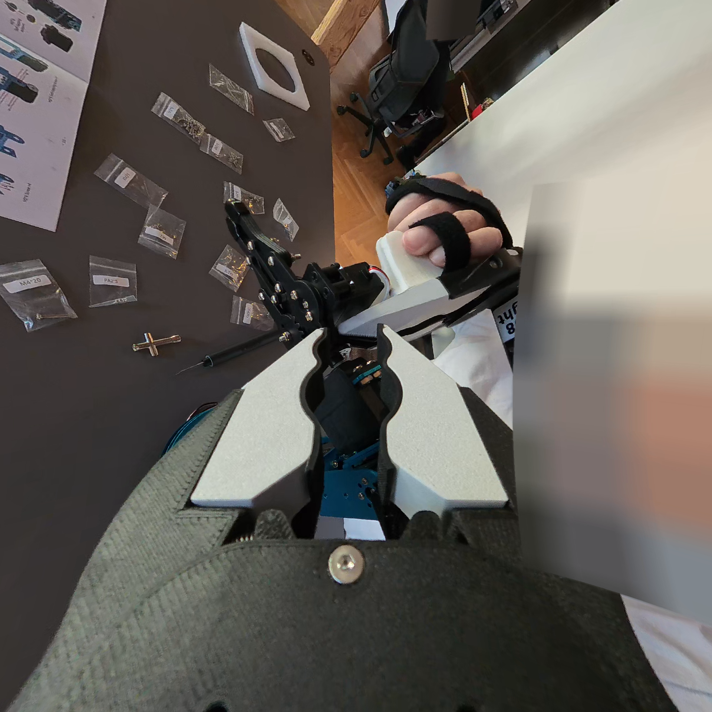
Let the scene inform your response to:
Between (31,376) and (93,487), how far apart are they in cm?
11.3

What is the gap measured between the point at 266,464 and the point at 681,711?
420mm

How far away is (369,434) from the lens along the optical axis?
148 mm

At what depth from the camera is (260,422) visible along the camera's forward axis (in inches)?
3.25

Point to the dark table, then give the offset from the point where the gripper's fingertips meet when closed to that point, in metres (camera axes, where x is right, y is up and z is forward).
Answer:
(96,424), offset (-0.248, -0.080, 0.134)

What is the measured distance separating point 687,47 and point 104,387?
3170 mm

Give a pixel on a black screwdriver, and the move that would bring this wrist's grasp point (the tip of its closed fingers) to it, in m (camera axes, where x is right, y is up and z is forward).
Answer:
[235,350], offset (-0.157, -0.007, 0.238)

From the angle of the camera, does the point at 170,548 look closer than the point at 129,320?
Yes

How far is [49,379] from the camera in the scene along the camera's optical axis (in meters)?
0.272

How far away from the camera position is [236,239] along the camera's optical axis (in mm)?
168

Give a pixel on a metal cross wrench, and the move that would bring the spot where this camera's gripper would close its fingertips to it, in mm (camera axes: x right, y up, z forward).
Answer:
(156,343), offset (-222, 0, 180)

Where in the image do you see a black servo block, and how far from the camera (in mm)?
(343,404), 153 mm

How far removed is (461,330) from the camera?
1.322 ft

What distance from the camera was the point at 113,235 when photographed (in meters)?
0.334

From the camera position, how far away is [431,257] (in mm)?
184

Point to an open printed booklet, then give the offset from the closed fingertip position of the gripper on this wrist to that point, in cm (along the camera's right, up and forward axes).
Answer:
[35,108], offset (-32.9, 24.0, 15.4)

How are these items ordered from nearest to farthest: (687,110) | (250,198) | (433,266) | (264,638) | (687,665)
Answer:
(264,638) < (433,266) < (687,665) < (250,198) < (687,110)

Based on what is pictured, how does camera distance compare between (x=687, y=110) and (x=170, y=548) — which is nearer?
(x=170, y=548)

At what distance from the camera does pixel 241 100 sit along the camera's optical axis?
0.513 m

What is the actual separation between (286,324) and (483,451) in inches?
4.80

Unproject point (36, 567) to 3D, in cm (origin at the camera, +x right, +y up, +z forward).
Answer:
(-25.7, -17.0, 24.0)

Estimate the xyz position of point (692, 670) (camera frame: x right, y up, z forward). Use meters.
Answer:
(0.254, -0.237, 0.226)
